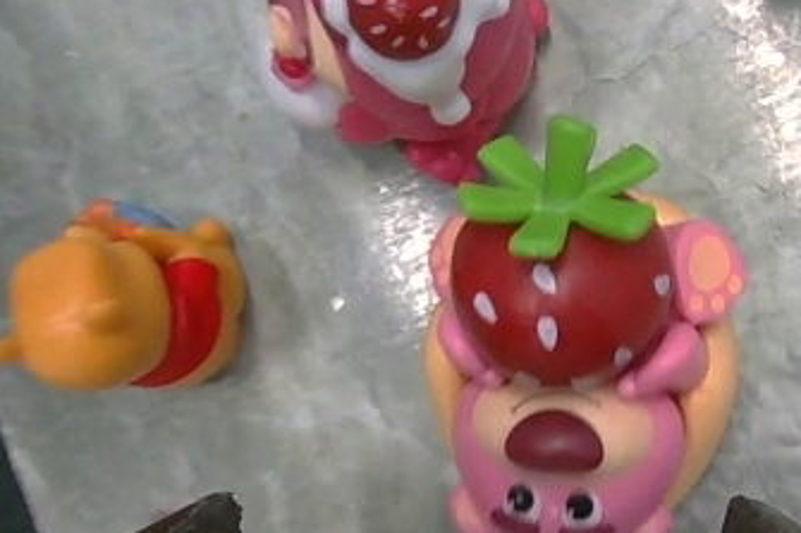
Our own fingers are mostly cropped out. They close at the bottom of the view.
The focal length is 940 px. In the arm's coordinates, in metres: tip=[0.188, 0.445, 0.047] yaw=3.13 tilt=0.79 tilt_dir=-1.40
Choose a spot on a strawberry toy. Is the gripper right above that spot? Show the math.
Strawberry toy: pixel (579, 374)
Where the gripper would land: (480, 520)
Offset right in the image ≈ 0.018 m
Offset up in the image ≈ 0.025 m
Image right, in the arm's axes = (cos(yaw), sin(yaw)) = (cos(3.13), sin(3.13)) = (-1.000, 0.012)
Image up, in the arm's axes = (-sin(yaw), cos(yaw)) = (-0.012, -1.000)
Move = offset right * image right + offset up * image up = 0.018 * (-1.000, 0.012) + 0.025 * (-0.012, -1.000) = (-0.018, -0.025) m
Target = tip + move = (0.188, 0.445) + (-0.018, -0.025) = (0.170, 0.420) m
Length of the move = sqrt((-0.018)^2 + (-0.025)^2) = 0.031 m
Lined up (within 0.02 m)? 0.031 >= 0.02, so no
